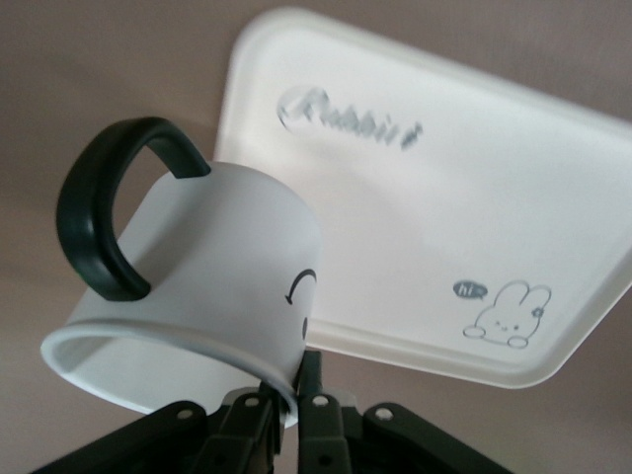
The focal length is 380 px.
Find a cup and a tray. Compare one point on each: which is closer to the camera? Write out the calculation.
Cup: at (192, 311), depth ≈ 11.3 cm
Tray: at (468, 193), depth ≈ 25.0 cm
Compare the depths: 11.3 < 25.0
Closer: cup
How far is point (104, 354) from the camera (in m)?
0.152
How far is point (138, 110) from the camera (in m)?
0.228
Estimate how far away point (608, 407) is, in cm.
35.6
